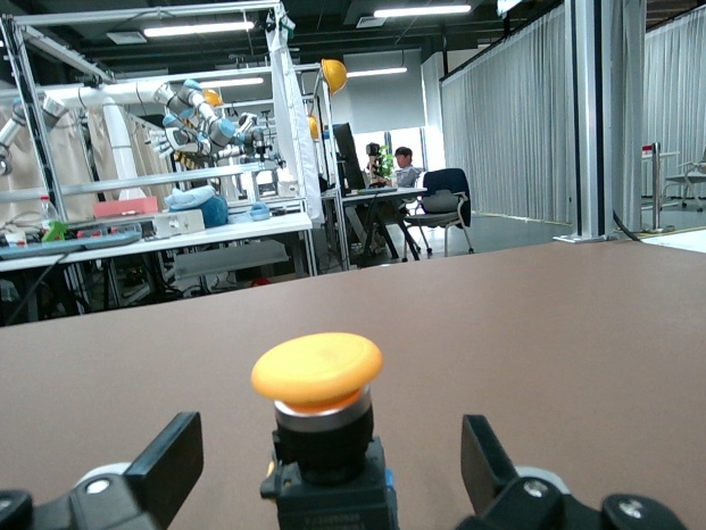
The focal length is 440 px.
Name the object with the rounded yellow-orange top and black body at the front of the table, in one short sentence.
It is a push button with a mushroom-shaped top.
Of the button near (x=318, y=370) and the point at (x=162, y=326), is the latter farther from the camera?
yes
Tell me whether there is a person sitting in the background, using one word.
Yes
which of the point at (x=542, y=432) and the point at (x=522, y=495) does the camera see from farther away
the point at (x=542, y=432)
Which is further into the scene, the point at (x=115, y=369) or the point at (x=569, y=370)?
the point at (x=115, y=369)
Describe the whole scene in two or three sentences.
The camera looks across a brown tabletop, with a yellow-topped button between two black gripper fingers. Behind it on the left are robot arms mounted on a metal frame above a cluttered white workbench. A person sits at a desk in the background, and pale curtains hang along the right side.
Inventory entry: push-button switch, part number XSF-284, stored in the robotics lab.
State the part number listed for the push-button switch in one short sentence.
The part number is XSF-284.
